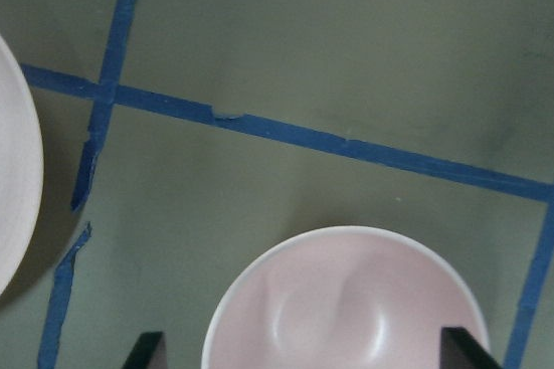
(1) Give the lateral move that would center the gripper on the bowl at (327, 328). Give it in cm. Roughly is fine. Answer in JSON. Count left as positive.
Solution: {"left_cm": -2}
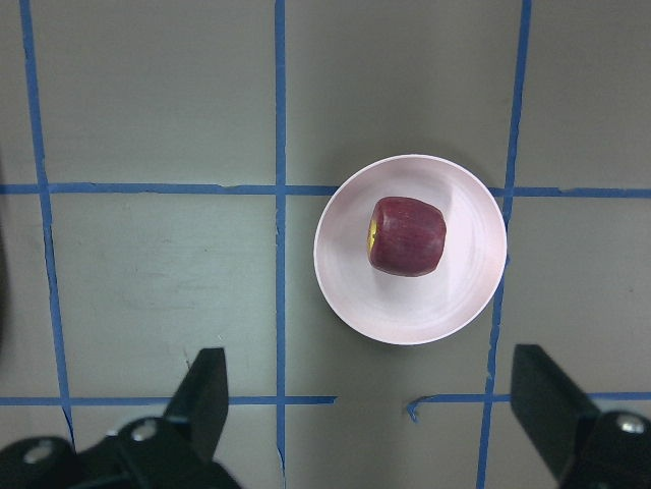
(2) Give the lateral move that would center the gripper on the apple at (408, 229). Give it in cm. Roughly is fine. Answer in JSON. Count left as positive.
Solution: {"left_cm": -5}
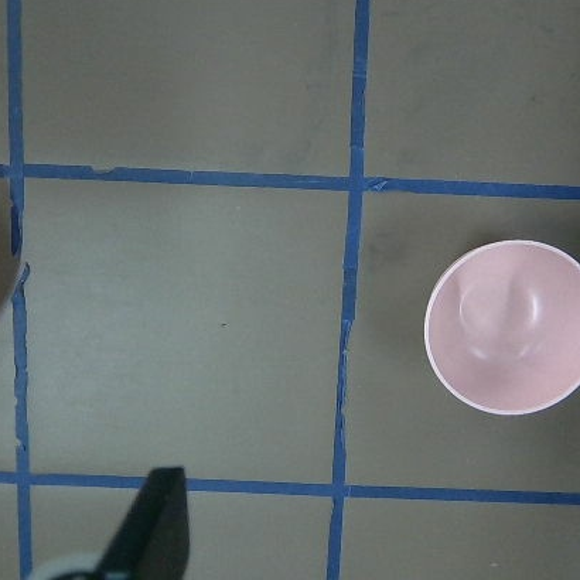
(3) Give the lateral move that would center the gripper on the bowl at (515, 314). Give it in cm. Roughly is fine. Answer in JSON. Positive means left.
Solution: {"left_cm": -12}
